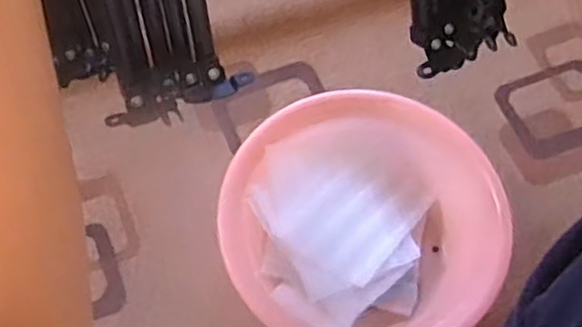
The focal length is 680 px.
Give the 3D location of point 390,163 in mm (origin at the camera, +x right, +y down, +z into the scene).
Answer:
(146, 0, 1011)

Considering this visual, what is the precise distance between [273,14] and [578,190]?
0.560 m

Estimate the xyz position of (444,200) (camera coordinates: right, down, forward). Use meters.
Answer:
(0.218, 0.052, 0.978)

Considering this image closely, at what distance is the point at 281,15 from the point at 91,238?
1.598 ft

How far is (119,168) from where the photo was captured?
1027mm

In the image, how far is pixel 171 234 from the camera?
1.000 m

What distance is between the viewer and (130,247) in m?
0.985

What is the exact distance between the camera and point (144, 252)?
0.985 metres

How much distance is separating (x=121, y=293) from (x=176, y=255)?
0.308ft

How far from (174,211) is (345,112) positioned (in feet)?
0.976

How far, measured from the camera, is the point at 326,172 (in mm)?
936

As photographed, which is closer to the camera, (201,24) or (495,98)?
(201,24)

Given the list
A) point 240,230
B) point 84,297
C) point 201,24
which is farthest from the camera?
point 240,230

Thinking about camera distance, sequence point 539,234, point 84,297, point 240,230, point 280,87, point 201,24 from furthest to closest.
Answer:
point 280,87
point 539,234
point 240,230
point 201,24
point 84,297

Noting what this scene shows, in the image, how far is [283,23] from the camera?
3.787 feet

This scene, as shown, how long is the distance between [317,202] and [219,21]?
1.285ft

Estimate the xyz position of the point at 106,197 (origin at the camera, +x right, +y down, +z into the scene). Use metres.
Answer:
(-0.275, 0.051, 1.010)

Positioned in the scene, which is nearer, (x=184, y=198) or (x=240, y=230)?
(x=240, y=230)

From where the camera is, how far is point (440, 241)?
3.205 ft

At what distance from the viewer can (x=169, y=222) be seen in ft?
3.304

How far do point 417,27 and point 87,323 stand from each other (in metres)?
0.208

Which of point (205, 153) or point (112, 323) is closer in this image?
point (112, 323)

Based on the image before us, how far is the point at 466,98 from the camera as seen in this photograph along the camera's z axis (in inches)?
44.58
